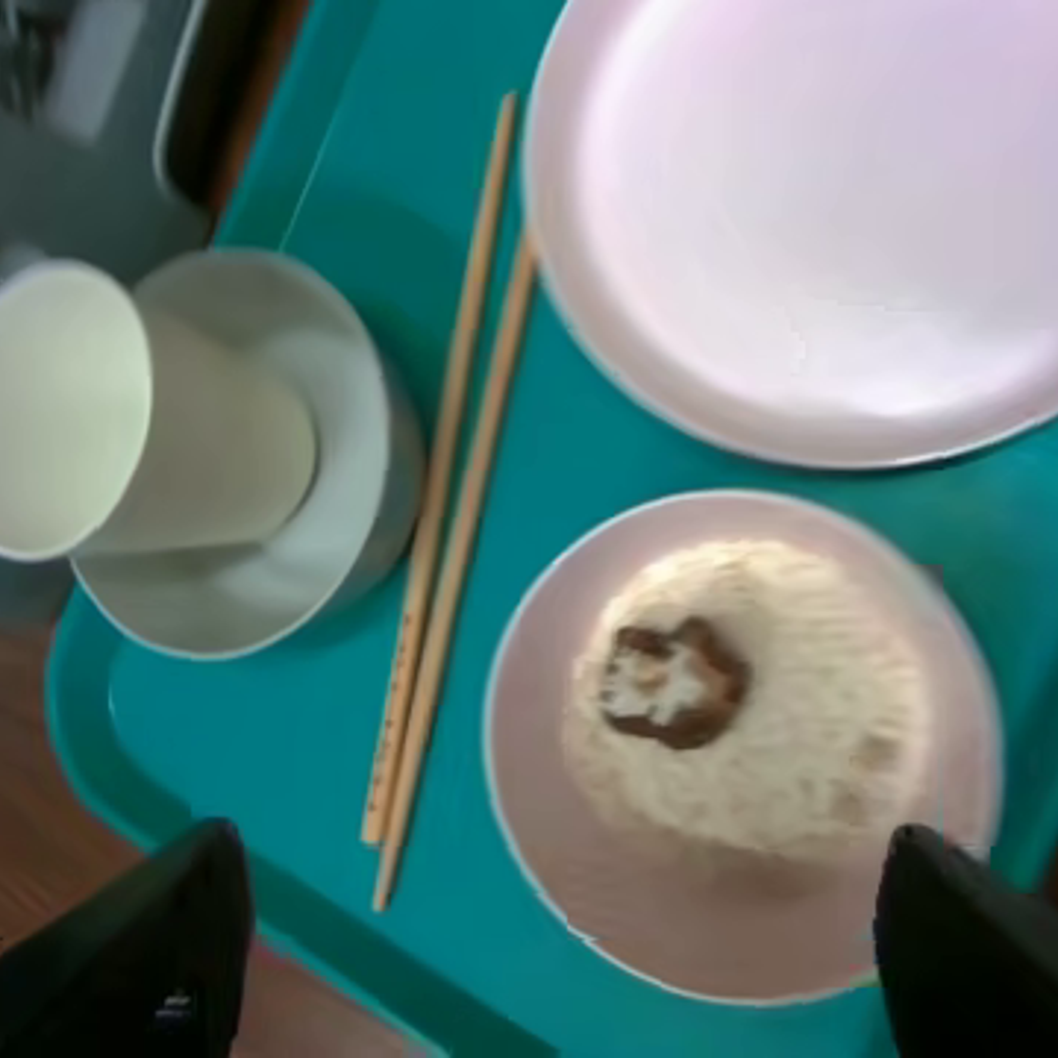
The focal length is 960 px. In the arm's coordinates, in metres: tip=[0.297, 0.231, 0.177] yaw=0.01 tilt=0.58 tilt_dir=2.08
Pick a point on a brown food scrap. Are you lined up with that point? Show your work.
Brown food scrap: pixel (674, 677)
Where the gripper would land: (742, 706)
Gap right in the picture ≈ -0.017 m
Gap up in the picture ≈ 0.006 m
Picture right, in the arm's axes = (cos(yaw), sin(yaw)) = (cos(0.01), sin(0.01)) = (1.000, 0.010)
Picture up, in the arm's axes = (-sin(yaw), cos(yaw)) = (-0.010, 1.000)
Move = gap right × picture right + gap up × picture up = -0.017 × (1.000, 0.010) + 0.006 × (-0.010, 1.000) = (-0.017, 0.006) m
Goal = tip + move = (0.297, 0.231) + (-0.017, 0.006) = (0.280, 0.237) m
Distance to move = √((-0.017)² + 0.006²) = 0.018 m
Lined up (within 0.02 m)? 0.018 < 0.02, so yes
